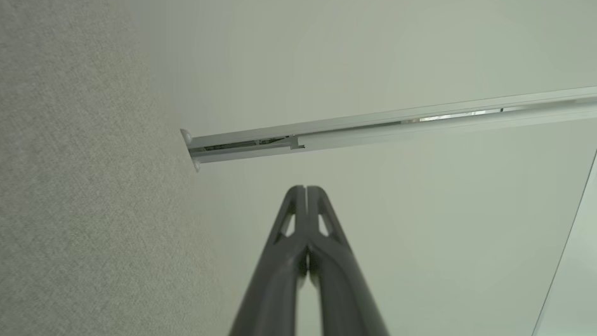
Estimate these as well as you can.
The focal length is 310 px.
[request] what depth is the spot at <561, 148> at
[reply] Maybe 30.2 inches.
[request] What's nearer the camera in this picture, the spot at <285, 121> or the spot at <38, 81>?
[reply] The spot at <38, 81> is nearer the lens.
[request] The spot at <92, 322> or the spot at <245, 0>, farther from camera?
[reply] The spot at <245, 0> sits farther back.
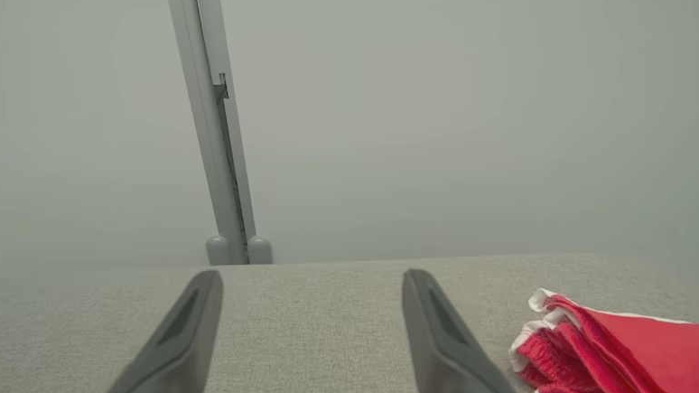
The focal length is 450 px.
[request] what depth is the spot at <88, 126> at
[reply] Maybe 26.4 inches.
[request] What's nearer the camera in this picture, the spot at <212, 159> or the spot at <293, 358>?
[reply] The spot at <293, 358> is nearer the lens.
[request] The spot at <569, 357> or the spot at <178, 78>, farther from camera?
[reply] The spot at <178, 78> sits farther back.
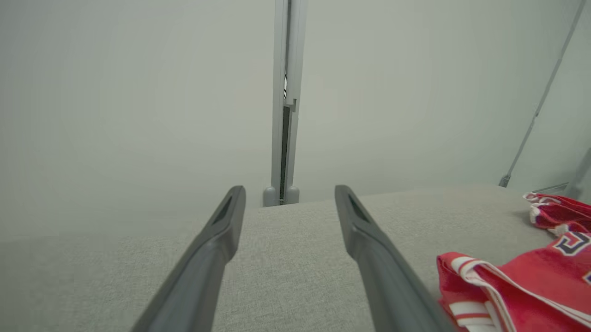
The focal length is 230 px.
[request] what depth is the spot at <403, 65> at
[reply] Maybe 25.9 inches.
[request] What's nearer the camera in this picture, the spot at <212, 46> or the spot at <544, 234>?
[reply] The spot at <544, 234> is nearer the lens.
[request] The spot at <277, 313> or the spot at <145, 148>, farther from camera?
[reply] The spot at <145, 148> sits farther back.
